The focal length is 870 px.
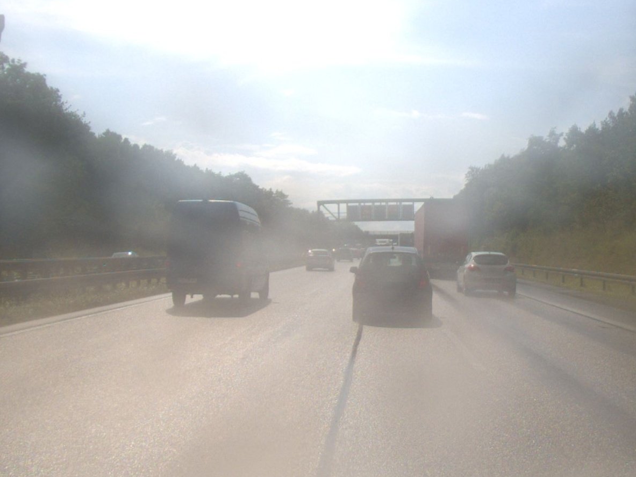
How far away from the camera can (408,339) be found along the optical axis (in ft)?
48.6

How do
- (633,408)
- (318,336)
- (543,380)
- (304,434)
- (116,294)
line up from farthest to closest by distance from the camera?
(116,294), (318,336), (543,380), (633,408), (304,434)

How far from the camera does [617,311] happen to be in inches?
856

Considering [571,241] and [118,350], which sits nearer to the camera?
[118,350]

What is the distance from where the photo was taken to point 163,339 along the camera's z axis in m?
15.0

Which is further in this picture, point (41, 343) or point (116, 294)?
point (116, 294)

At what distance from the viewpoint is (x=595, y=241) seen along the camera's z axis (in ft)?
170

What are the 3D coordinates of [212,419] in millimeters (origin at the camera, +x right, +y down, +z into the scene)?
(-944, 1549, 7907)

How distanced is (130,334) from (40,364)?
13.8 feet

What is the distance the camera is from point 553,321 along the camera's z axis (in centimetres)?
1836

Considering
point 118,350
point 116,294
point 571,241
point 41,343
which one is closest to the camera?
point 118,350

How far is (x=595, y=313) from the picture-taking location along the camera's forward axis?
68.2 ft

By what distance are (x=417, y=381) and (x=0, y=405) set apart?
4397mm

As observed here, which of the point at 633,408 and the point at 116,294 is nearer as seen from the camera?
the point at 633,408

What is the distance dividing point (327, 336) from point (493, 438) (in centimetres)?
852

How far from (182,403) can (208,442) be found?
1790 mm

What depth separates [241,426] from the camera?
7.56m

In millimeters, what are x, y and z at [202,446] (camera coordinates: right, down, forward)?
(-887, 1535, 6820)

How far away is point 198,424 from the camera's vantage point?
776 centimetres

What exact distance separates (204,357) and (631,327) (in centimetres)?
958

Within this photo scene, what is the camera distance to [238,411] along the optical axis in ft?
27.0

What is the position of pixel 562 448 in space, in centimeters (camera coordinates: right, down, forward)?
(191, 157, 665)

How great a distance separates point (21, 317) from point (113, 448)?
1206 centimetres
